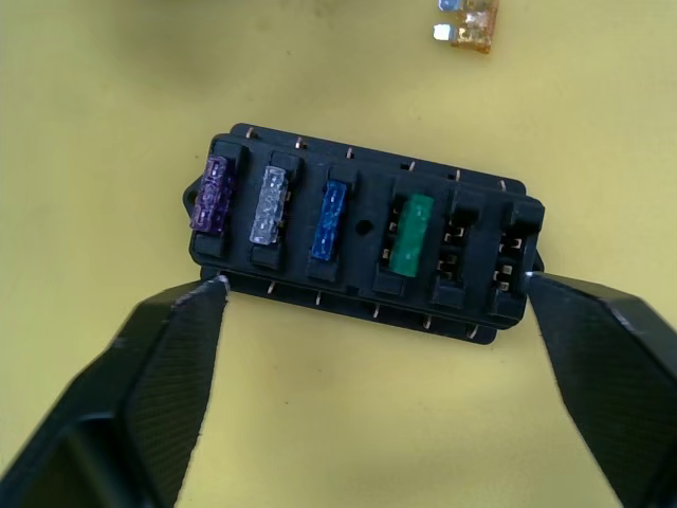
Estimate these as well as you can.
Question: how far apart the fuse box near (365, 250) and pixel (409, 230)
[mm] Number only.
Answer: 14

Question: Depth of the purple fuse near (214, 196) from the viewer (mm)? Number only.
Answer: 112

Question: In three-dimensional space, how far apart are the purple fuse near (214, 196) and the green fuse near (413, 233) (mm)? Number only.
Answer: 54

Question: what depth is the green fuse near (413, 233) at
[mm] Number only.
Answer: 111

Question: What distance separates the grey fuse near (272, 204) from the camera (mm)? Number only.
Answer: 112

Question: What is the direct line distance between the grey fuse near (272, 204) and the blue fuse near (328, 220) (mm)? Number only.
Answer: 16

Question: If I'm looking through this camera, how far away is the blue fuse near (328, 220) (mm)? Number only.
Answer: 112

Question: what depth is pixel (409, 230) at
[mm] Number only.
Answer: 111

